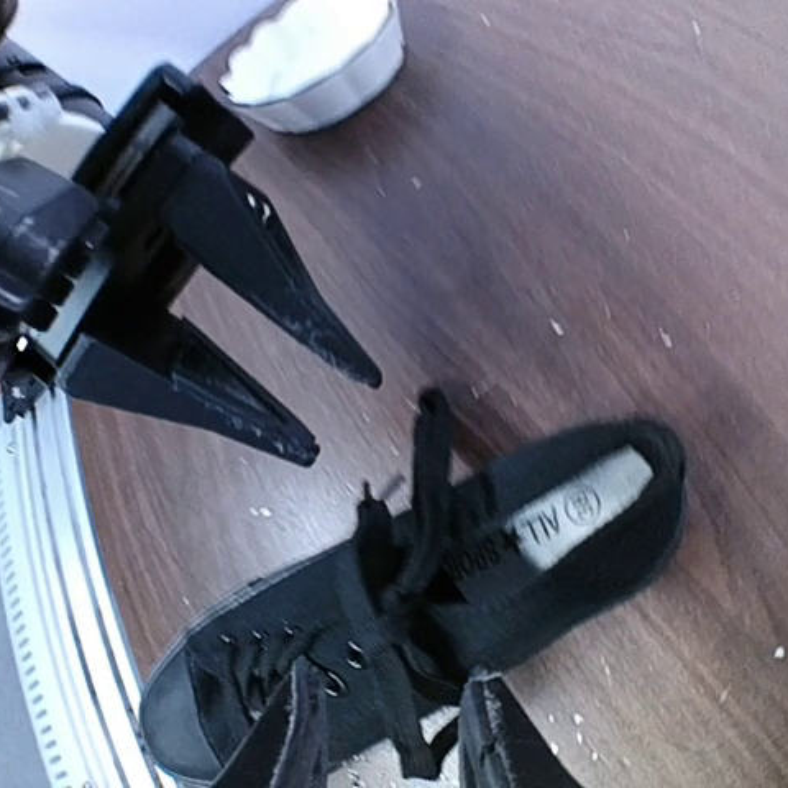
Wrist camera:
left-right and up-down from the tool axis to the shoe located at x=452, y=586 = right: 0.02 m and down: 0.03 m
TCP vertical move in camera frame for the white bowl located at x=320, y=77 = up
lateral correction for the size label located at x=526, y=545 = right
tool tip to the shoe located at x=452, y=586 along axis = 0.06 m
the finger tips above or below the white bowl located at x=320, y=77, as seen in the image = below
